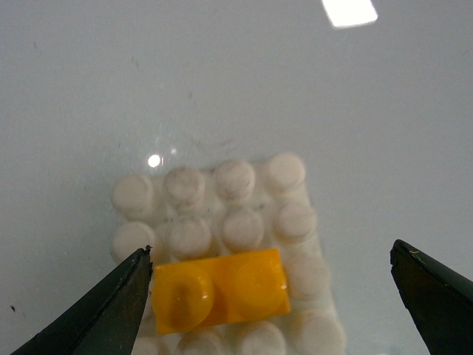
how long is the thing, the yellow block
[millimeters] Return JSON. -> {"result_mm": 60}
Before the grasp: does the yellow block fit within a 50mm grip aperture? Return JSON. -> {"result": true}
